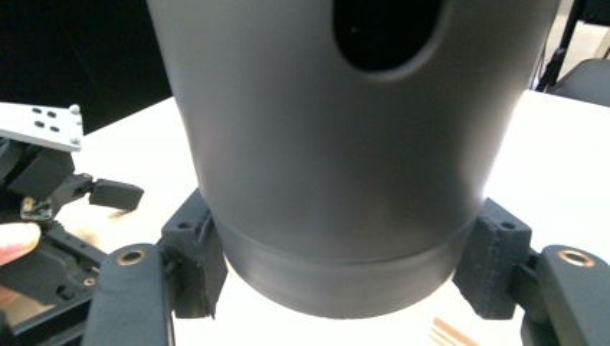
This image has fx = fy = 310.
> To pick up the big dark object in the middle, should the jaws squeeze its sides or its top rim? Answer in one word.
Sides
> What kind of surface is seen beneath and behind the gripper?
It is a bright white, flat surface like a tabletop.
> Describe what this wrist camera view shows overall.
A large, dark grey, rounded object that narrows toward the bottom fills the middle of the view, with black gripper jaws on either side of it. Behind it is a bright white surface, and on the left there is another black mechanical device with a light metal plate and part of a person's finger. The top left corner is black, and part of a dark chair-like shape shows at the top right.
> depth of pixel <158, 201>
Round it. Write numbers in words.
thirty-one centimetres
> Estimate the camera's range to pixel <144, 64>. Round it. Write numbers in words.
one hundred twenty-one centimetres
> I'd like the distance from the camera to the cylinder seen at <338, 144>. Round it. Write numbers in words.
four centimetres
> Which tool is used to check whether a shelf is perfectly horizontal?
A spirit level
